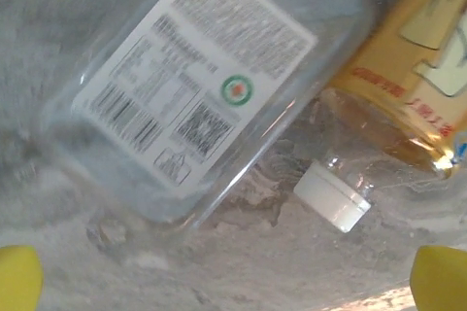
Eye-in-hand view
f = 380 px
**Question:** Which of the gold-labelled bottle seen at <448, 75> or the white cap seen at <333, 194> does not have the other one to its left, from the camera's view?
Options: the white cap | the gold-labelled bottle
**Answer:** the white cap

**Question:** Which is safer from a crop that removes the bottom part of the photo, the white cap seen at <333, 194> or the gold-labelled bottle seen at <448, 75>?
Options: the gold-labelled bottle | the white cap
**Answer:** the gold-labelled bottle

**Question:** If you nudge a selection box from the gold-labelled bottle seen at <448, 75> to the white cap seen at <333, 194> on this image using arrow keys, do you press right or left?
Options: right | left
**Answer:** left

